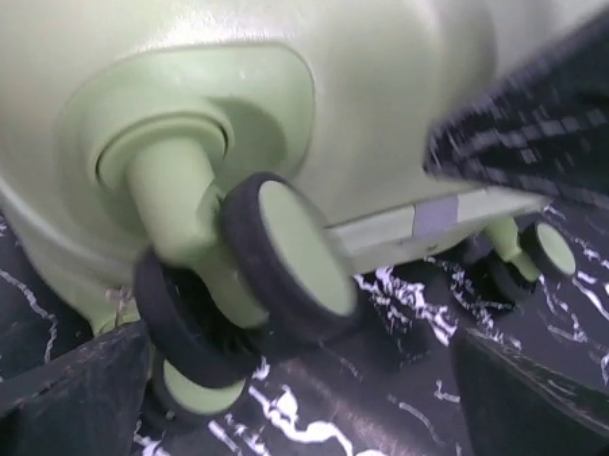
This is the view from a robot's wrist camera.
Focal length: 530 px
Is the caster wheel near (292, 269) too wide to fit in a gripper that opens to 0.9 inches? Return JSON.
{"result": true}
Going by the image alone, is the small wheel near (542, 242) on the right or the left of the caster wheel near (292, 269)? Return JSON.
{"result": "right"}
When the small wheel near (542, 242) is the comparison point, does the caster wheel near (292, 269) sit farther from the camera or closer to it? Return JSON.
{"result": "closer"}
